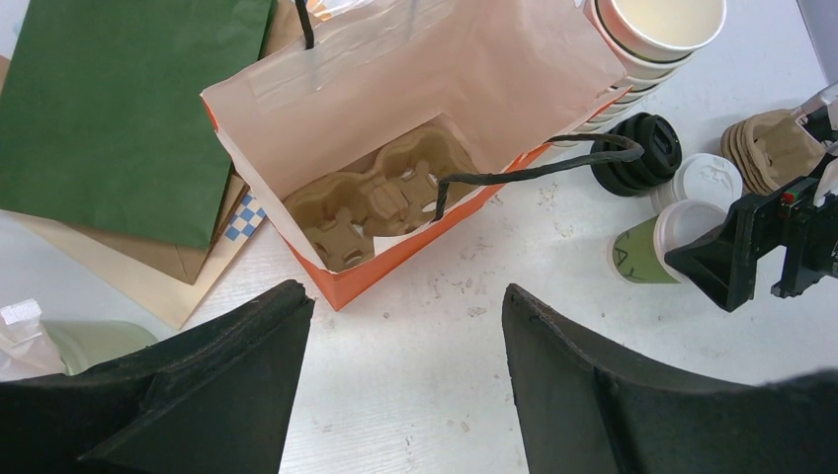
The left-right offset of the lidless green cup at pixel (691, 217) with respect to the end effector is 0.28 m to the right.
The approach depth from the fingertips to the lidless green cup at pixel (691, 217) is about 0.21 m.
